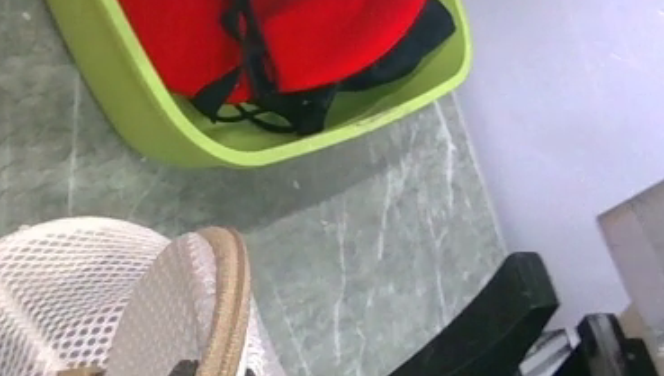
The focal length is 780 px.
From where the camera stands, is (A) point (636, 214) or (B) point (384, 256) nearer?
(A) point (636, 214)

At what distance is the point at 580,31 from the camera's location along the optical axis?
766 mm

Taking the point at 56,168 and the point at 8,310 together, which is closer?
the point at 8,310

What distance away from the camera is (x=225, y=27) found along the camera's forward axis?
502 mm

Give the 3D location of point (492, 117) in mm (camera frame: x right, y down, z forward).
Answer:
(161, -69, 832)

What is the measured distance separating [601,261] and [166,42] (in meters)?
0.50

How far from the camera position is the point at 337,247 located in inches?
23.58

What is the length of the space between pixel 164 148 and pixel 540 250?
1.626 ft

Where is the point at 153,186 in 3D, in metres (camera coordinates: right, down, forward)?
(-0.113, -0.001, 0.488)

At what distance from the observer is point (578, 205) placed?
0.79 metres

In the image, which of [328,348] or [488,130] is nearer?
[328,348]

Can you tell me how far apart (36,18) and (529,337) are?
1.157 ft

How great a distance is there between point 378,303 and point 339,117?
5.81 inches

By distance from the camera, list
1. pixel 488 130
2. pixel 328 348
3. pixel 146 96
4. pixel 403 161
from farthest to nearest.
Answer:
pixel 488 130
pixel 403 161
pixel 328 348
pixel 146 96

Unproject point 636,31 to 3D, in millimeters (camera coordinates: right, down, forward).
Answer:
(265, -135, 736)

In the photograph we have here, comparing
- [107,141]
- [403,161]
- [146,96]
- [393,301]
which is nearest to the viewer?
[146,96]

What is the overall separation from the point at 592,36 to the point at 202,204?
0.43 m

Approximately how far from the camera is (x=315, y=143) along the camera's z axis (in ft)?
1.60

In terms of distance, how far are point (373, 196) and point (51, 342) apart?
38.8 cm

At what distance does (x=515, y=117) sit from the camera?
0.82 m

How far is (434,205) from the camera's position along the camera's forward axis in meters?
0.71

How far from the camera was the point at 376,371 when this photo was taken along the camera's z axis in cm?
59.2

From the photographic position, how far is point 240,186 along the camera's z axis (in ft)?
1.78
